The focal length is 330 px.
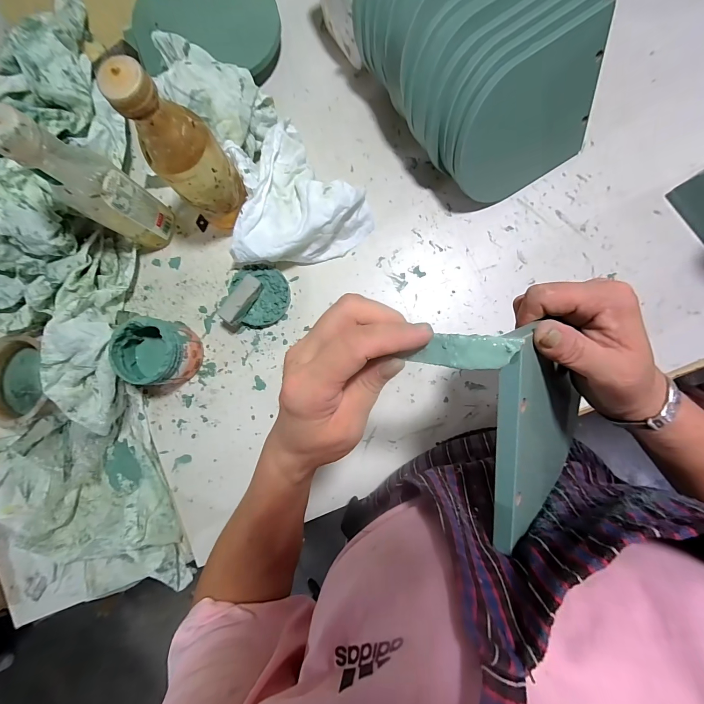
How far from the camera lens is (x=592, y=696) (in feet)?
0.458

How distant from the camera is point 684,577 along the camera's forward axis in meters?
0.167

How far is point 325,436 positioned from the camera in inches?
7.50

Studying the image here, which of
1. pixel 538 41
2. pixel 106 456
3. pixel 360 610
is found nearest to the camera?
pixel 360 610

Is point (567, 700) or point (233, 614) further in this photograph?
point (233, 614)

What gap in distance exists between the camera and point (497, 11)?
0.319m

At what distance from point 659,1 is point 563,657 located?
0.739m

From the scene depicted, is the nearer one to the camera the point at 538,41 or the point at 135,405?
the point at 538,41

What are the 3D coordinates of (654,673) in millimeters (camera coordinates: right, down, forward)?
(130, 138, 140)

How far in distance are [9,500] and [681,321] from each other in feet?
3.210

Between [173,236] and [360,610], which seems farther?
[173,236]

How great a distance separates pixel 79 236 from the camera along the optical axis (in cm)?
43.6

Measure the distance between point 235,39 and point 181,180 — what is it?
26.7 centimetres

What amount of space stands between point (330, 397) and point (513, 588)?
0.477ft

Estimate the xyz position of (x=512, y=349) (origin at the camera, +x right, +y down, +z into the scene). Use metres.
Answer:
(0.087, -0.001, 0.177)

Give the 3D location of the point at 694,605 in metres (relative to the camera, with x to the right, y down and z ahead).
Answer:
(0.164, 0.121, 0.156)

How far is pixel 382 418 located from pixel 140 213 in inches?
15.81

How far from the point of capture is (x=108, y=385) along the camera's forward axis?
0.432 meters

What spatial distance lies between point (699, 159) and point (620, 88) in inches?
5.32

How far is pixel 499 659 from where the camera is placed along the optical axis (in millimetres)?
137

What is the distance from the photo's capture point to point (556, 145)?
393mm

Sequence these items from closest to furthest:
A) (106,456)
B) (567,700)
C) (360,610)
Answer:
1. (567,700)
2. (360,610)
3. (106,456)

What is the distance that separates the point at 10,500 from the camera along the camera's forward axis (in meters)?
0.495
